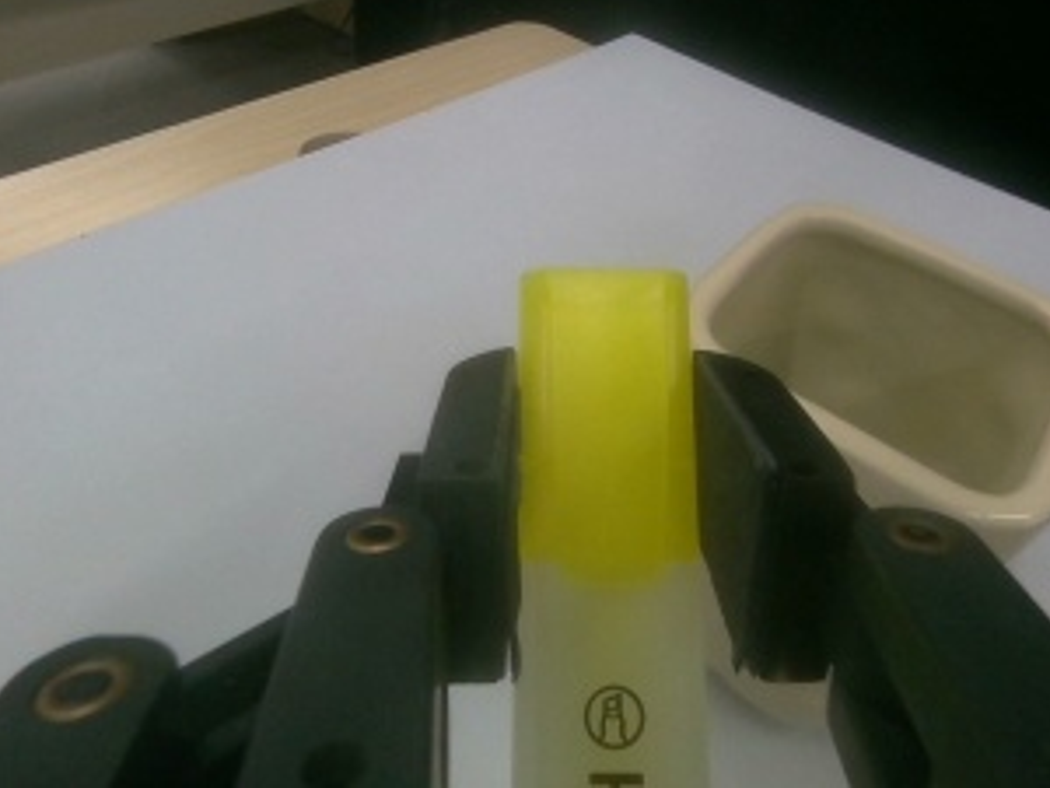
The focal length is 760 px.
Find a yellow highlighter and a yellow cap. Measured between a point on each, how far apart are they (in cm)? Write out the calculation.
Yellow highlighter: at (610, 691), depth ≈ 8.1 cm
Yellow cap: at (607, 344), depth ≈ 8.9 cm
Gap across the image ≈ 3.7 cm
Depth gap = 8.9 − 8.1 = 0.8 cm
Total distance = √(gap across the image² + depth gap²) = √(3.7² + 0.8²) = 3.8 cm
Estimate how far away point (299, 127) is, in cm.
44.9
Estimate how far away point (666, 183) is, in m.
0.407
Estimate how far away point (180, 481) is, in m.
0.245
